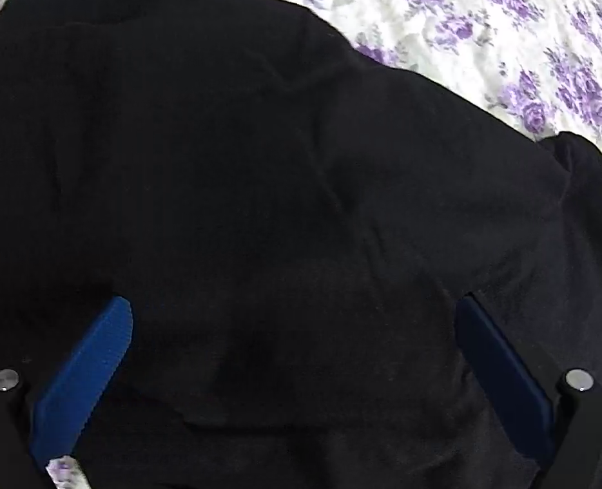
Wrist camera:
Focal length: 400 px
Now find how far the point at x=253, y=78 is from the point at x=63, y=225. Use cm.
7.5 centimetres
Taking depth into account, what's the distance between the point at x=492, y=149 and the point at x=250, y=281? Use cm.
11.8 centimetres
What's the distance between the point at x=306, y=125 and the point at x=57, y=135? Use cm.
8.0 centimetres
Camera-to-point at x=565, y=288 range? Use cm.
16.8 centimetres
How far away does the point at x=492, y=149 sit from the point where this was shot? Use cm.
15.7 centimetres
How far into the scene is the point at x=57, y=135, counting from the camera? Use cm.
9.9 centimetres
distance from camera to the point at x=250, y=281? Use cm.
11.9 centimetres
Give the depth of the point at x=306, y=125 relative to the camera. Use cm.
12.5 centimetres
